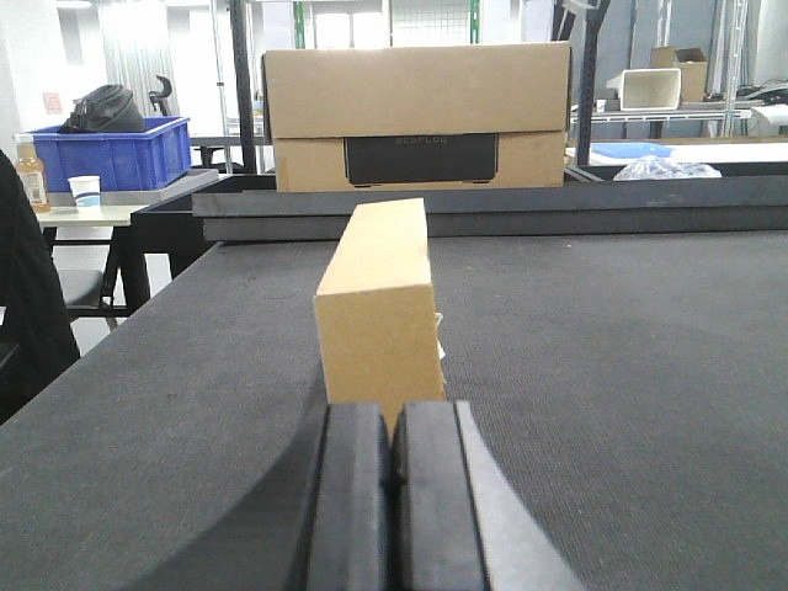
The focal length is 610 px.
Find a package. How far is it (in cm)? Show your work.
Position in the image: (379, 302)
Edge pixels: (316, 325), (436, 311)
Size in pixels = √((436 − 316)² + (325 − 311)²) = 121 px
True size ≈ 5.3 cm
Depth = focal length × true size ÷ size in pixels = 610 × 5.3 ÷ 121 = 26.7 cm
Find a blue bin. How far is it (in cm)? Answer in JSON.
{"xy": [112, 150], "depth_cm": 152.3}
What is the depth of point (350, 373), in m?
0.274
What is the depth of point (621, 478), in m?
0.373
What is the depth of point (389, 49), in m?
0.920
